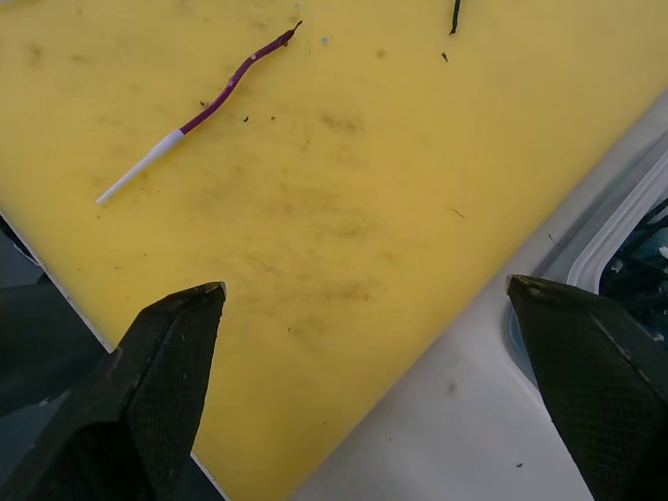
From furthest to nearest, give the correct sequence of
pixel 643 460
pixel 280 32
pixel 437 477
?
1. pixel 280 32
2. pixel 437 477
3. pixel 643 460

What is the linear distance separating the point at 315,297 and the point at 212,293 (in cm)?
6.6

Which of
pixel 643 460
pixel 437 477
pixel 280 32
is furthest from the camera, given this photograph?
pixel 280 32

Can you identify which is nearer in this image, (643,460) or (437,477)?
(643,460)

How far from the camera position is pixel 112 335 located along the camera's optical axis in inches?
5.51

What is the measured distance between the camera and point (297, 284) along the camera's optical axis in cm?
15.7

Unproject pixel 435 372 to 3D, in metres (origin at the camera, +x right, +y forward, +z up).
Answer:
(0.040, 0.162, -0.049)

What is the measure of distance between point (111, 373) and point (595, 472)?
83 mm

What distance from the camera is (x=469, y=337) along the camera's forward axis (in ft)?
0.55

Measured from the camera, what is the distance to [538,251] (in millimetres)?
192

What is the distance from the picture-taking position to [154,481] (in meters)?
0.06

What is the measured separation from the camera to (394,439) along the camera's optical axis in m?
0.15

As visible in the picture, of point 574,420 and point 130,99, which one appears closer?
point 574,420

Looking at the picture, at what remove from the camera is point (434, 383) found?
6.34 inches

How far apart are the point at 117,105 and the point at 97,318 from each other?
0.290 feet

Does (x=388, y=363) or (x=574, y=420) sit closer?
(x=574, y=420)

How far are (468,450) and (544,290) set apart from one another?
0.10 metres

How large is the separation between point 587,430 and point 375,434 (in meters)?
0.09

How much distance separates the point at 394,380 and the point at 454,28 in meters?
0.18

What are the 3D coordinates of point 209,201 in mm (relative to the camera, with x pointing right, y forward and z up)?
(-49, 162, 18)

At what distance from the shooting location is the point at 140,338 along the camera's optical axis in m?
0.07

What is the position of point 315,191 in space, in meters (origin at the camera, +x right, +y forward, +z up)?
(-0.008, 0.172, 0.024)

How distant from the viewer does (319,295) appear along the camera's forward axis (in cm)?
15.8
